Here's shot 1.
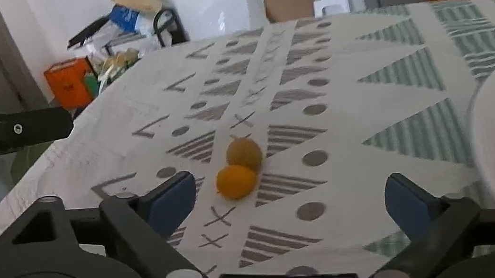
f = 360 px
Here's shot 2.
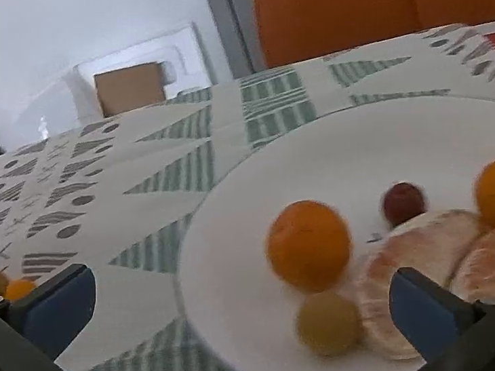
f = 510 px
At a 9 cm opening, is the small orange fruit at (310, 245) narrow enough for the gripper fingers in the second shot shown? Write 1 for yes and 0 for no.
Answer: 1
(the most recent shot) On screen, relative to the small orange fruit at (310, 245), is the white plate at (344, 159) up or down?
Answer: up
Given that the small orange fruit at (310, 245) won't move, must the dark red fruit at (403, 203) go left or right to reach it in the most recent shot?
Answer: left
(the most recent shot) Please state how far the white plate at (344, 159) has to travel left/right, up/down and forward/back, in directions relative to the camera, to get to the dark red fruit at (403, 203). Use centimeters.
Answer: right: 2.1 cm, down: 2.1 cm, back: 4.8 cm
